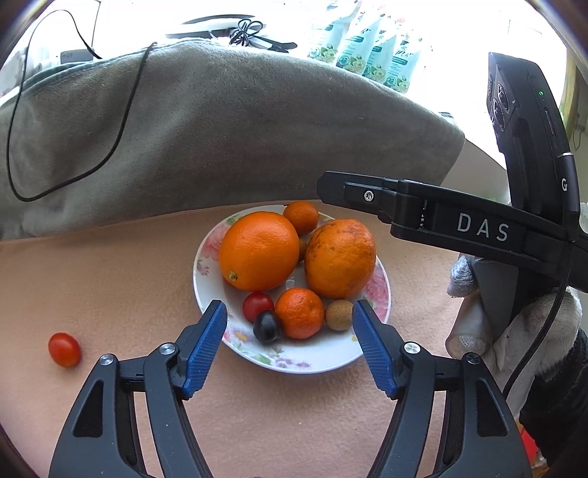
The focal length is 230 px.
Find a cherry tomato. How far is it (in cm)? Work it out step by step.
Location: (257, 305)
Edge pixels: (243, 314), (269, 296)
Apparent size = sqrt((269 - 243)^2 + (314 - 296)^2) = 32 px
Physical size: about 2.5 cm
Distance from the camera = focal length * physical size / apparent size = 230 * 2.5 / 32 = 18.0 cm
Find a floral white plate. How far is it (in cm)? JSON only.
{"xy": [294, 359], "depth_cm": 14.5}
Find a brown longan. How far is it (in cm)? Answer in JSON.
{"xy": [338, 314], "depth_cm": 16.8}
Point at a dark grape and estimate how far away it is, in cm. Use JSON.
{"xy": [266, 327], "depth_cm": 14.7}
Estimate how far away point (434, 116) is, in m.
0.252
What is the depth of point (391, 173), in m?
0.309
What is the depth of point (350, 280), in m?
0.170
